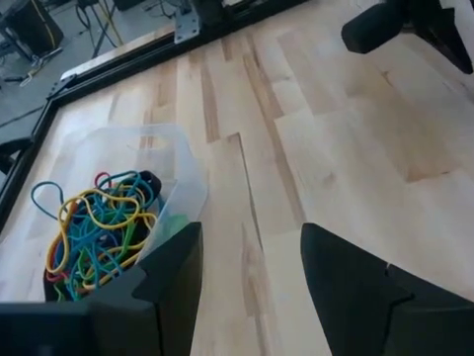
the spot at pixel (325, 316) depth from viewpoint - 88 millimetres.
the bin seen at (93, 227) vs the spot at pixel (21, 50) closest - The bin seen at (93, 227).
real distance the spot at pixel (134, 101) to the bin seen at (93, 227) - 312 millimetres.
